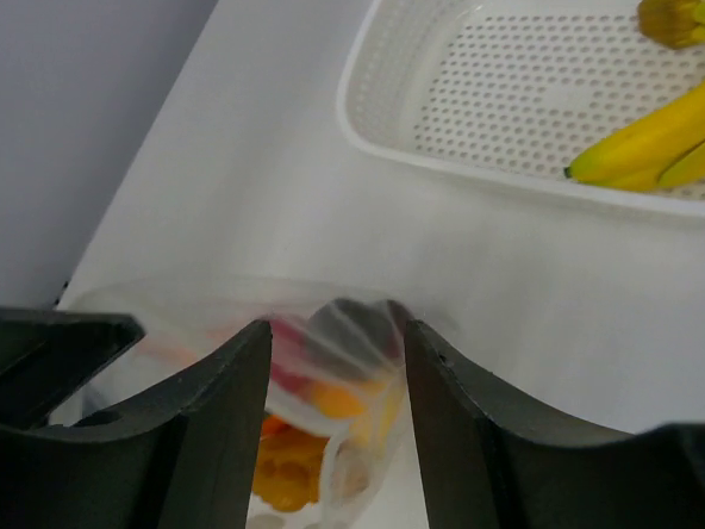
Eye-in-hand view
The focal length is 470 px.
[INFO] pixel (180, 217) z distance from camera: 61.2 centimeters
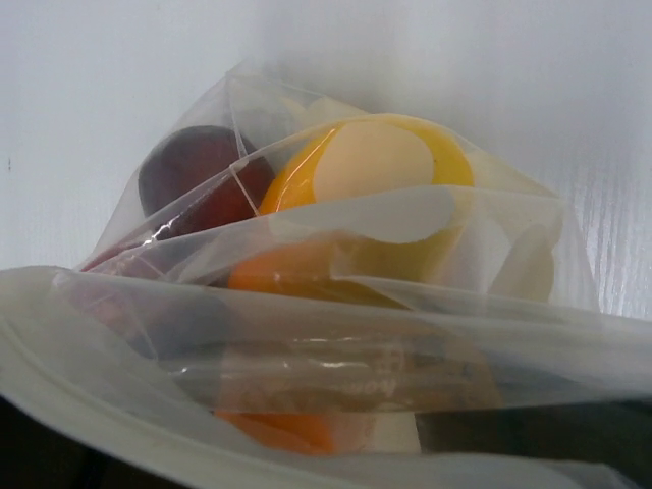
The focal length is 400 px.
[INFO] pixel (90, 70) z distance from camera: 20.3 centimeters
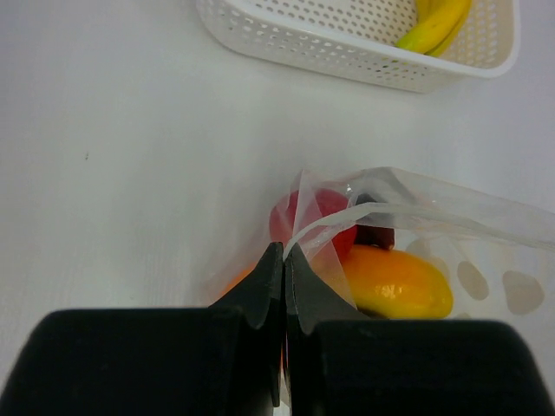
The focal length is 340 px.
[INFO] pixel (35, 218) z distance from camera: 24.6 centimeters
